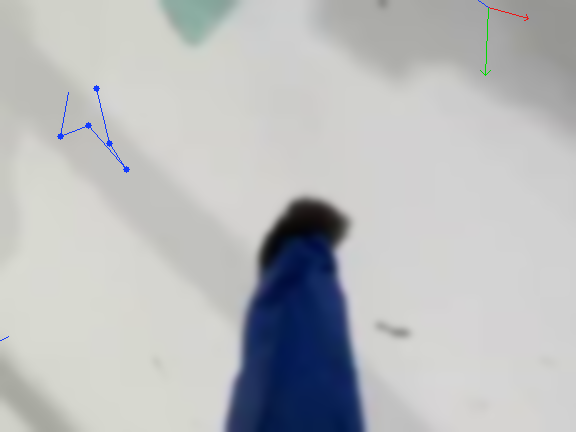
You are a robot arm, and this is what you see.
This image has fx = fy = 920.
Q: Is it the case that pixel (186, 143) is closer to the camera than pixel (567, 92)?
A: no
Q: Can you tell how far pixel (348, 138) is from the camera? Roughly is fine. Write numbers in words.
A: twenty-six centimetres
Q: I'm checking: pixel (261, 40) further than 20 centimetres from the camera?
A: yes
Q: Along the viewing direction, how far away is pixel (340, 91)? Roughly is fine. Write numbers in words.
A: twenty-five centimetres
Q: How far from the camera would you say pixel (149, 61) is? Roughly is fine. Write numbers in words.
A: twenty-eight centimetres
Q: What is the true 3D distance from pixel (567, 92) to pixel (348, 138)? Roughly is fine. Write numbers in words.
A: six centimetres
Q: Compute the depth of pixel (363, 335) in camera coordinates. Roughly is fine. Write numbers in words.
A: twenty-nine centimetres
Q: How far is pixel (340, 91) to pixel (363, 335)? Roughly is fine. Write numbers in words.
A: eight centimetres
